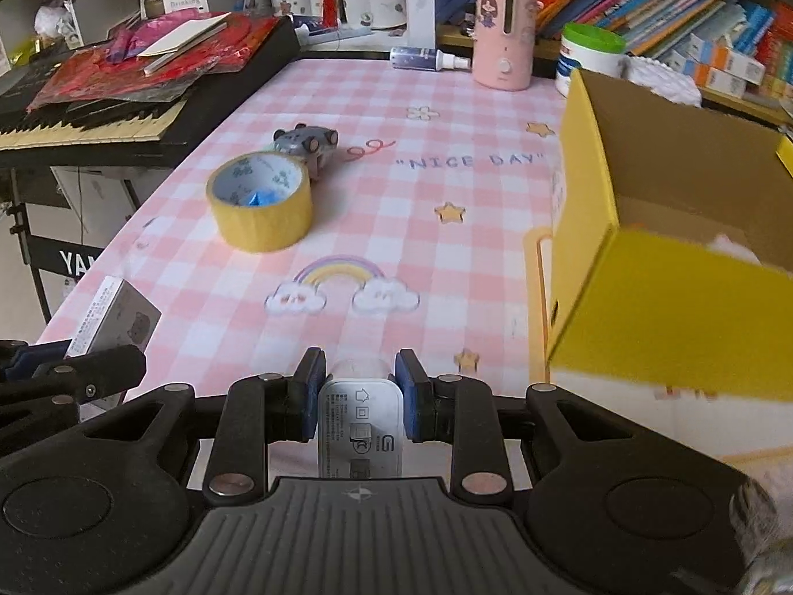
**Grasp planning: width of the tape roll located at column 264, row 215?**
0.078 m

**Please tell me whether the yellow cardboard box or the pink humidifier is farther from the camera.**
the pink humidifier

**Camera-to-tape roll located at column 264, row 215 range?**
0.314 m

